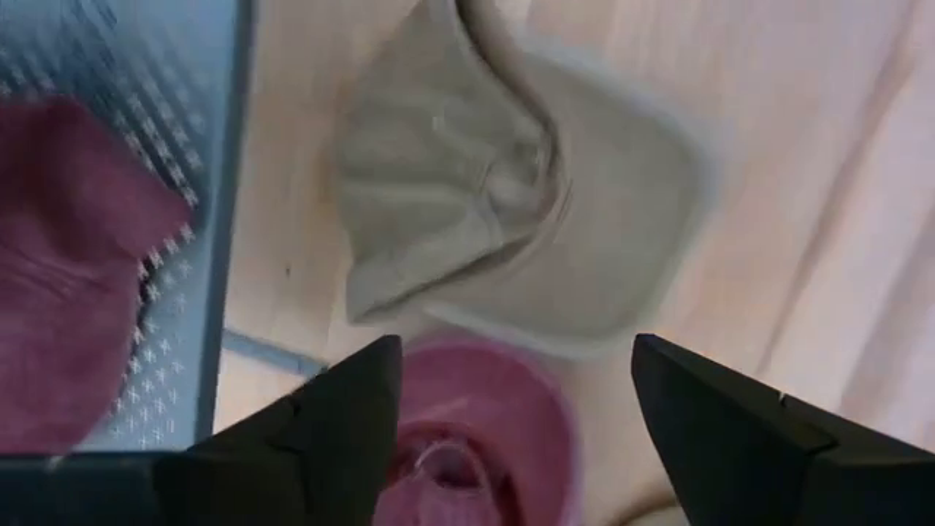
Horizontal direction the maroon fabric seen at [89, 211] must be moved in the image to align with the gripper: right.
With respect to the tan hat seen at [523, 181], the fingertips show up on the left side of the frame.
Relative to the tan hat, the maroon fabric seen at [89, 211] in camera depth is closer.
